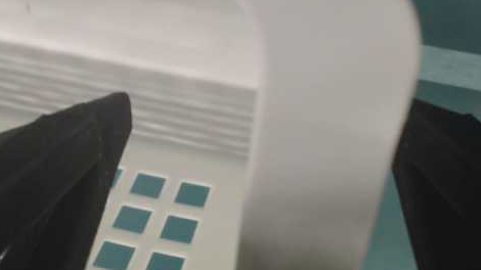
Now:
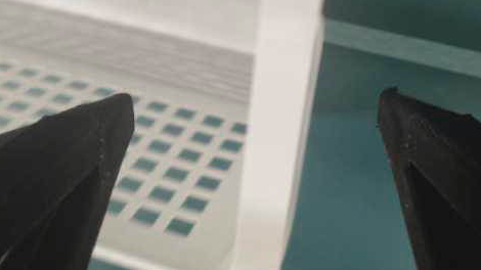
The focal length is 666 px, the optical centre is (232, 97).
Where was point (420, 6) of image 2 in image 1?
out of view
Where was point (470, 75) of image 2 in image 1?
out of view
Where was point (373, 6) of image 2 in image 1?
hidden
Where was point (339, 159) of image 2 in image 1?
hidden
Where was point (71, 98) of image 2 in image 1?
out of view
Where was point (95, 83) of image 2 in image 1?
out of view
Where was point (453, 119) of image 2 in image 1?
on the gripper
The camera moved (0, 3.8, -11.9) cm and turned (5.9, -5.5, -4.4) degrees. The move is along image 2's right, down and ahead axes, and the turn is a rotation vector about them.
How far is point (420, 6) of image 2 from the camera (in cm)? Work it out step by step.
Same point in image 1: out of view, so can't triangulate
Depth ≈ 29.8 cm
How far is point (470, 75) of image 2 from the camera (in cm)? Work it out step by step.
Same point in image 1: out of view, so can't triangulate
Depth ≈ 30.3 cm
